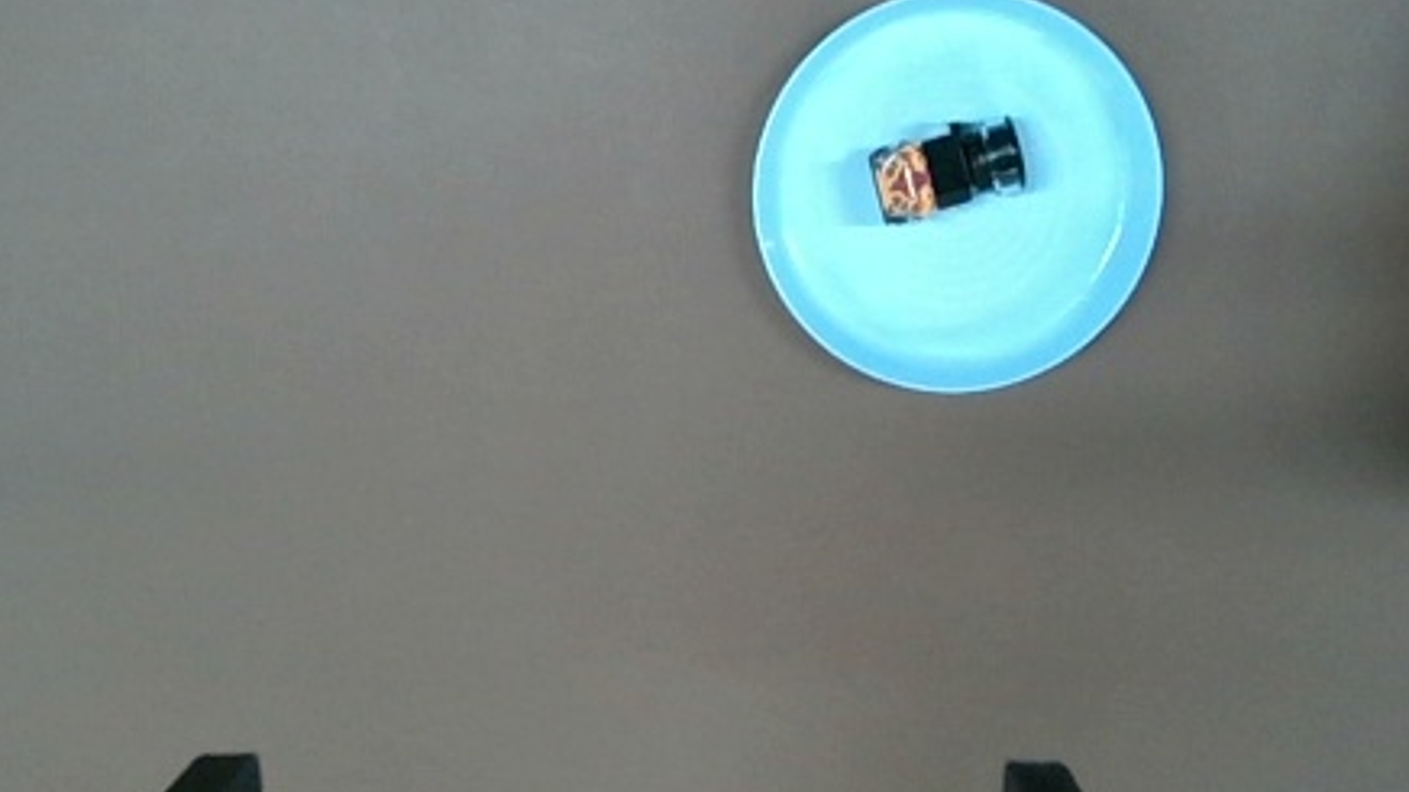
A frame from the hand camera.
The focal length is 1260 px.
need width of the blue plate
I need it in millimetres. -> It's about 185 millimetres across.
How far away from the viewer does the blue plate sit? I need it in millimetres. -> I'd say 594 millimetres.
